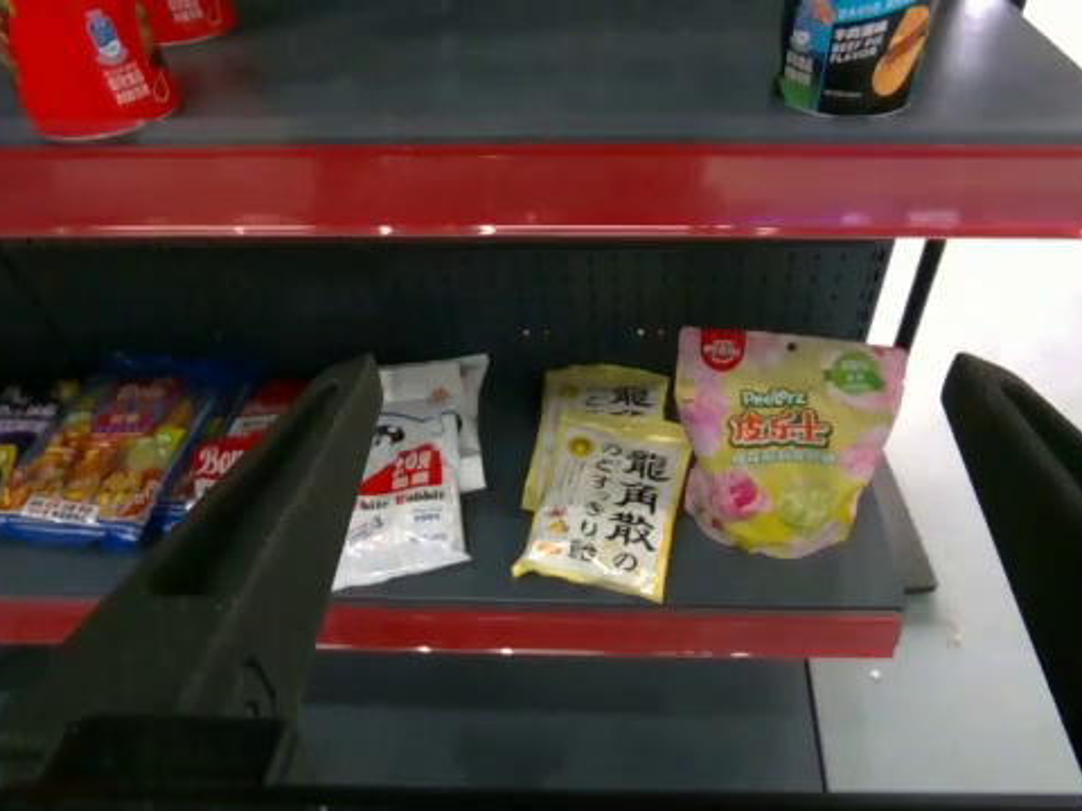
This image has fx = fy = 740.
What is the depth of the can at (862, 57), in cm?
31.3
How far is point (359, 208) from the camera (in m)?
0.34
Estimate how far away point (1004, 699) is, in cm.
111.3
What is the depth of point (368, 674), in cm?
104.2
